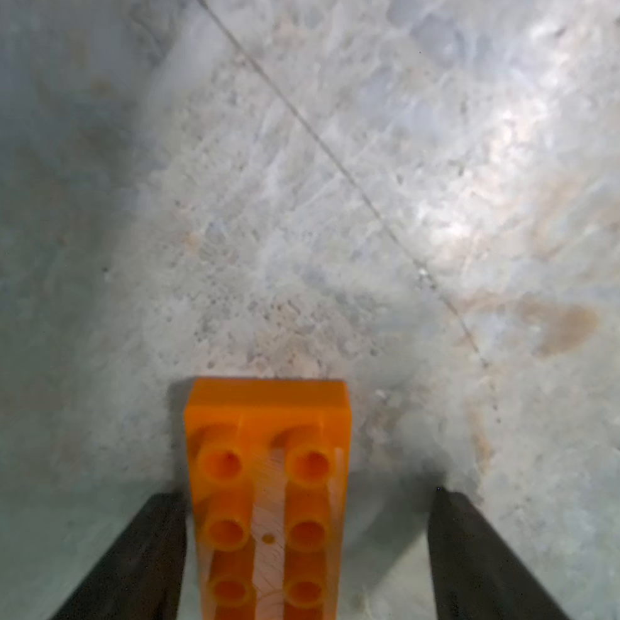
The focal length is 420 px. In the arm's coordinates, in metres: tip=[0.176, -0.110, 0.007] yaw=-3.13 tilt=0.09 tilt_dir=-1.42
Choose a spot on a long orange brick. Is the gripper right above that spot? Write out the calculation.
Long orange brick: pixel (267, 509)
Going straight down, the gripper lands at: (304, 512)
Error right in the image ≈ -0.007 m
Error up in the image ≈ 0.010 m
Image right, in the arm's axes = (cos(yaw), sin(yaw)) = (cos(-3.13), sin(-3.13)) = (-1.000, -0.012)
Image up, in the arm's axes = (-sin(yaw), cos(yaw)) = (0.012, -1.000)
Move = error right * image right + error up * image up = -0.007 * (-1.000, -0.012) + 0.010 * (0.012, -1.000) = (0.007, -0.010) m
Goal = tip + move = (0.176, -0.110) + (0.007, -0.010) = (0.183, -0.120) m
Length of the move = sqrt(0.007^2 + (-0.010)^2) = 0.012 m
Lined up (within 0.02 m)? 0.012 < 0.02, so yes
